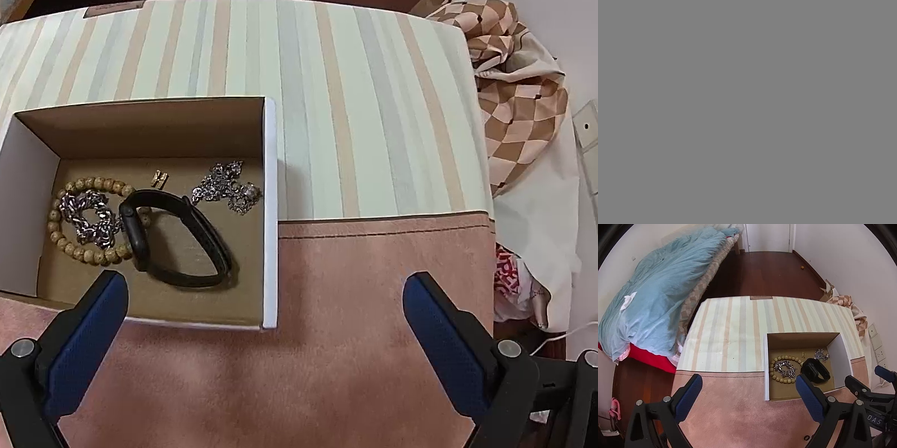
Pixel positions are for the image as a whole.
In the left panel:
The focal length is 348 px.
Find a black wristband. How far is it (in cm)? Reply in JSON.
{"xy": [134, 231], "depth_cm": 18.4}
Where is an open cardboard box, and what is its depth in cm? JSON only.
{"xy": [8, 211], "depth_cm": 18.4}
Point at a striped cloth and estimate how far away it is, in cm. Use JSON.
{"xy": [323, 110], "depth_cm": 26.4}
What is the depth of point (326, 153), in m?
0.250
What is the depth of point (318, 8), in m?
0.314
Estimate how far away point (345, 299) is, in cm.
20.8
